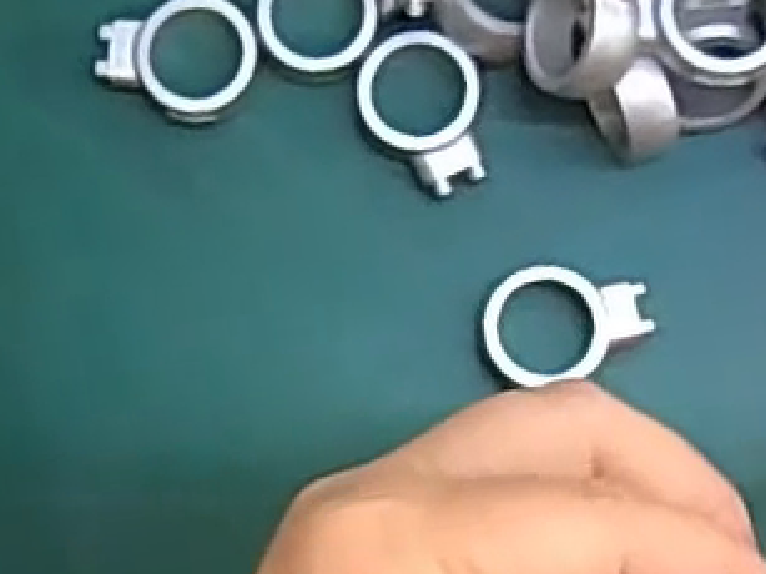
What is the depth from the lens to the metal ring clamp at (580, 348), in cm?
30.9
